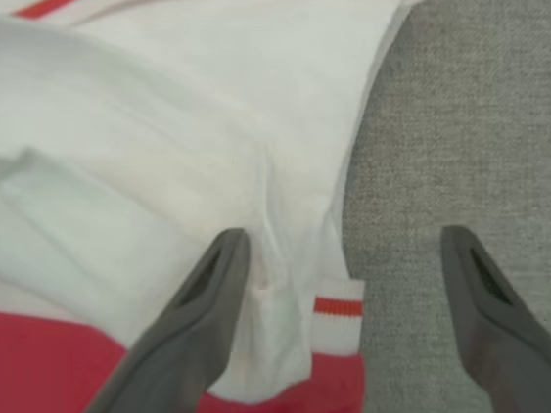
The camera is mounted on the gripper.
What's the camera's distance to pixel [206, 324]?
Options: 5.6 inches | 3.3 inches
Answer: 3.3 inches
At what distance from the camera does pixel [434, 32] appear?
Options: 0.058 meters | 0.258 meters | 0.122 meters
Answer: 0.122 meters
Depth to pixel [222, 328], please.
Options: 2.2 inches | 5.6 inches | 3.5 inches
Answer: 3.5 inches
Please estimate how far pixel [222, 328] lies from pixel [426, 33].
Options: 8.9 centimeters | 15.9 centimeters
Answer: 8.9 centimeters
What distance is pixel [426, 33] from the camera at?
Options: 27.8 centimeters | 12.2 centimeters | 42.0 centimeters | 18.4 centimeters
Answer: 12.2 centimeters
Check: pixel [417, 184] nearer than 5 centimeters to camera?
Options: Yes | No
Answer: No
